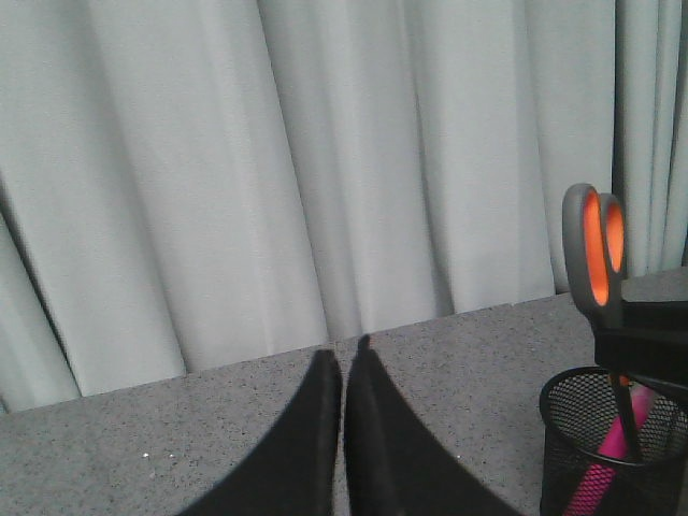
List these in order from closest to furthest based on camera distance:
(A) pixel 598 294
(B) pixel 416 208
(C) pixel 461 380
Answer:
1. (A) pixel 598 294
2. (C) pixel 461 380
3. (B) pixel 416 208

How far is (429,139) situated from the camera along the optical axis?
1.882 ft

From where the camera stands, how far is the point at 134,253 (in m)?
0.519

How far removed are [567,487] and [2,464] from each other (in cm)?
47.1

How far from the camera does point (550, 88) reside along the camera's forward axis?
59.9 centimetres

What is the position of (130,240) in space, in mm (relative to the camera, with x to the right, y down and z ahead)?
(-206, 3, 513)

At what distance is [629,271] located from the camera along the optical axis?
2.276 feet

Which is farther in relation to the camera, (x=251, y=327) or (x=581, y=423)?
(x=251, y=327)

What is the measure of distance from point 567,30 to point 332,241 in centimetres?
33.8

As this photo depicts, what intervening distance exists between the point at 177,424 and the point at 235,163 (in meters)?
0.252

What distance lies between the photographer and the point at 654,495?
30.4cm

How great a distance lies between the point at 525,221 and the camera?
1.945ft

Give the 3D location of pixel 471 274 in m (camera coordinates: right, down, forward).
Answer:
(0.149, 0.045, 0.623)

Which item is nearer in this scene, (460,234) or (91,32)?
(91,32)

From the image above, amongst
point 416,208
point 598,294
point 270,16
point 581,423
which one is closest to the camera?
point 598,294

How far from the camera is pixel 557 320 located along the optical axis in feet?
1.972

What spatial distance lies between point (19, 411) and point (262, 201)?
33.2 cm

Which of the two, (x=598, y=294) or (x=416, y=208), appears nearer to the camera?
(x=598, y=294)

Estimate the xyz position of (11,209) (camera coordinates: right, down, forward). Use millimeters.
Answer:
(-296, -25, 475)

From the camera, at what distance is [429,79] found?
1.789 ft

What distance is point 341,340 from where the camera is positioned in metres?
0.610

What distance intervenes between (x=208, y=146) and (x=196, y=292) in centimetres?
16.4

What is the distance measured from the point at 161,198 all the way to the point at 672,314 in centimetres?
44.7
